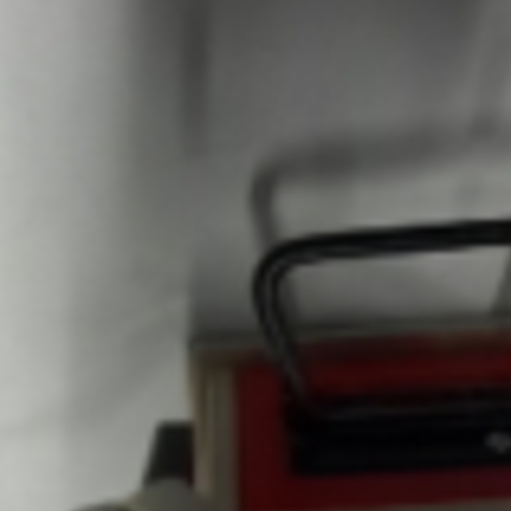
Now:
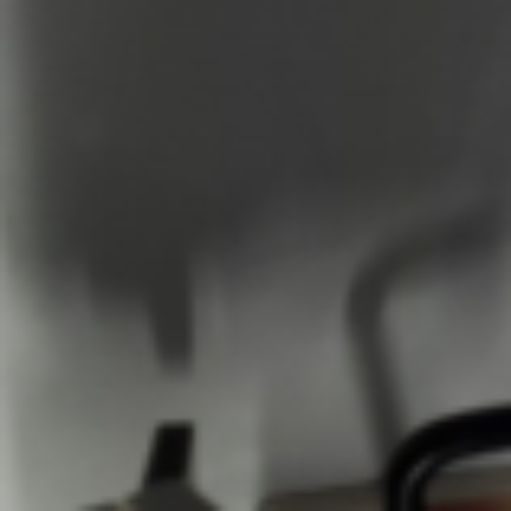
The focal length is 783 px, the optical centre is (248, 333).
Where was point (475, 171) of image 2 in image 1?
[331, 103]
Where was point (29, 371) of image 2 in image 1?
[34, 225]
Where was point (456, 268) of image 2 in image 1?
[321, 169]
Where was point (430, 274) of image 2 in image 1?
[304, 173]
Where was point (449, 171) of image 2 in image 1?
[314, 101]
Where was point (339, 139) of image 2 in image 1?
[243, 75]
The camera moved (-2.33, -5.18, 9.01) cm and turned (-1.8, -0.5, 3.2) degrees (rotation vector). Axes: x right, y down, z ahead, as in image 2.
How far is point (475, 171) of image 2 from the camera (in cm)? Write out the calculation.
Same point in image 1: (331, 103)
Lens distortion: small
With the camera's turn undone = (331, 103) rotated by (1.8, 0.5, -3.2) degrees = (325, 71)
Disparity in x = 325 - 475 = -150 px
Pixels from centre = 325 - 248 = 77 px
Depth = (focal length * move right - pixels from centre * move ahead) / disparity = (783 * (-2.33) - 77 * 9.01) / (-150) = (-1824.39 - 693.77) / (-150) = -2518.16 / (-150) = 16.8 cm
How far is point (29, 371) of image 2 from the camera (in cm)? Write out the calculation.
Same point in image 1: (34, 225)
Lens distortion: small
With the camera's turn undone = (34, 225) rotated by (1.8, 0.5, -3.2) degrees = (34, 212)
Disparity in y = 212 - 371 = -159 px
Pixels from centre = 212 - 333 = -121 px
Depth = (focal length * move down - pixels from centre * move ahead) / disparity = (783 * (-5.18) - (-121) * 9.01) / (-159) = (-4055.94 - (-1090.21)) / (-159) = -2965.73 / (-159) = 18.7 cm
